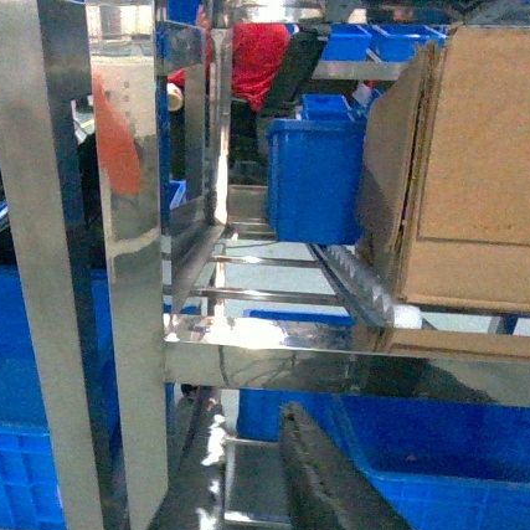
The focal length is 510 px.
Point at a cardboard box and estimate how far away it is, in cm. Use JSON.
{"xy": [477, 204], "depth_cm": 38.5}
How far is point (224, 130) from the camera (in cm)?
88.1
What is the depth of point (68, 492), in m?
0.46
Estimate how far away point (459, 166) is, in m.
0.38
